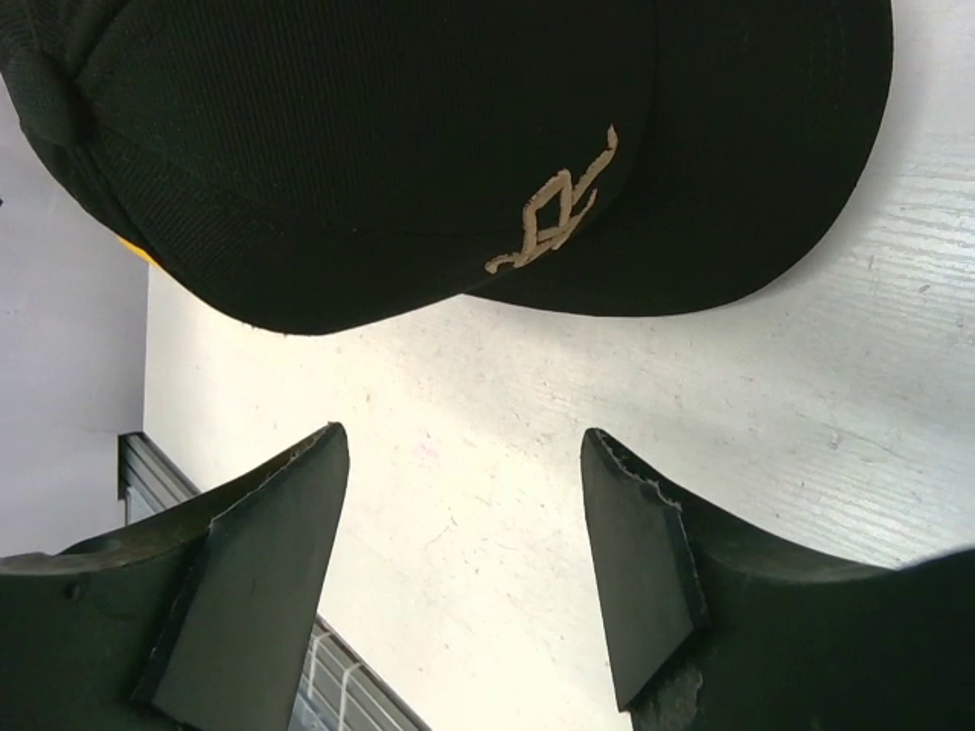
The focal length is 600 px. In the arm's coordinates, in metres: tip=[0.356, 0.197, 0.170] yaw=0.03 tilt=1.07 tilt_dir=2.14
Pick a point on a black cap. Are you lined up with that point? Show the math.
Black cap: pixel (332, 166)
Spot straight below the gripper: (712, 404)
Error right in the picture: about 0.003 m
Error up in the picture: about 0.058 m
Picture right, in the arm's axes = (cos(yaw), sin(yaw)) = (cos(0.03), sin(0.03)) = (1.000, 0.030)
Picture up, in the arm's axes = (-sin(yaw), cos(yaw)) = (-0.030, 1.000)
Move = error right * picture right + error up * picture up = 0.003 * (1.000, 0.030) + 0.058 * (-0.030, 1.000) = (0.001, 0.058) m
Target = tip + move = (0.356, 0.197) + (0.001, 0.058) = (0.357, 0.255) m
Length of the move = sqrt(0.001^2 + 0.058^2) = 0.058 m
Lined up (within 0.02 m)? 0.058 >= 0.02, so no
